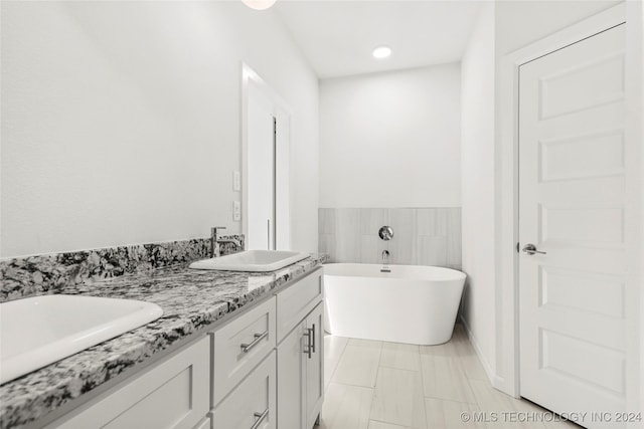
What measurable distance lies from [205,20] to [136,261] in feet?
3.97

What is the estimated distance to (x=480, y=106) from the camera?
242 cm

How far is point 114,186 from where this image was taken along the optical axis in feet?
3.56

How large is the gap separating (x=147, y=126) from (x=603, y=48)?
82.5 inches

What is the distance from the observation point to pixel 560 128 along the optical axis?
170cm

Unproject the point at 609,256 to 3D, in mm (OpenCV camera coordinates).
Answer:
(1355, 199, 1516)

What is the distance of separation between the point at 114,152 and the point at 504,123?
79.7 inches

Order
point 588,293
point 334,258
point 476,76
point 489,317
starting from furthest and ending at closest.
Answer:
1. point 334,258
2. point 476,76
3. point 489,317
4. point 588,293

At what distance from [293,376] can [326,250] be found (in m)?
2.45

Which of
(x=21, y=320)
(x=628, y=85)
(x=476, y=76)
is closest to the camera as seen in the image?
(x=21, y=320)

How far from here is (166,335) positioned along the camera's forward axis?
0.52m

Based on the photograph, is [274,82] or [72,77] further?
[274,82]

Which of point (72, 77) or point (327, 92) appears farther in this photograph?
point (327, 92)

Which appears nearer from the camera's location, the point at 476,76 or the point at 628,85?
the point at 628,85

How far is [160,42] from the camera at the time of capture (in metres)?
1.30

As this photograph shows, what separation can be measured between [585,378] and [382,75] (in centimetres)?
309

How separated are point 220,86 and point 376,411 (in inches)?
76.2

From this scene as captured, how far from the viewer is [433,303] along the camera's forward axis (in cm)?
259

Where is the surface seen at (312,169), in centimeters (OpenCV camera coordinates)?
(-10, -48, 343)

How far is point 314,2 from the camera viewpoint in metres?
2.34

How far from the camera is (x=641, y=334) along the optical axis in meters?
1.29

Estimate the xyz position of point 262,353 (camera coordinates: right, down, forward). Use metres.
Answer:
(-0.17, 0.40, 0.93)

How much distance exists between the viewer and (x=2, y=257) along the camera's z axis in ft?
2.48
